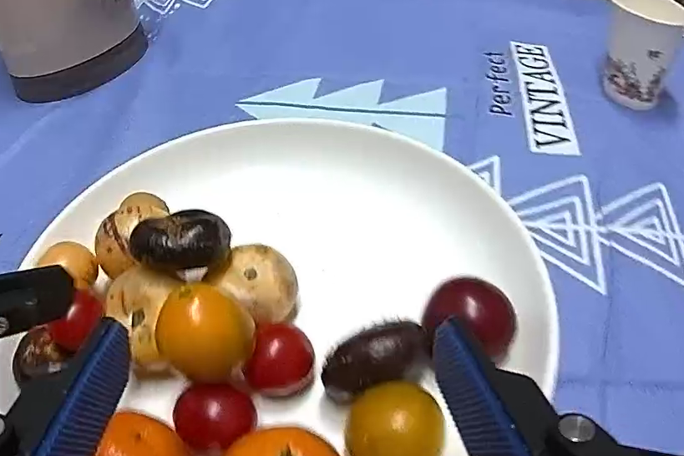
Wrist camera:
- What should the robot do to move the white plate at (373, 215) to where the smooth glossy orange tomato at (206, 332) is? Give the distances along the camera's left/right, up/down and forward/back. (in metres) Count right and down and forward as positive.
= [-0.078, 0.038, -0.102]
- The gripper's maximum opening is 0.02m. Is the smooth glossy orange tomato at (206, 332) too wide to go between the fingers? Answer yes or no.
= yes
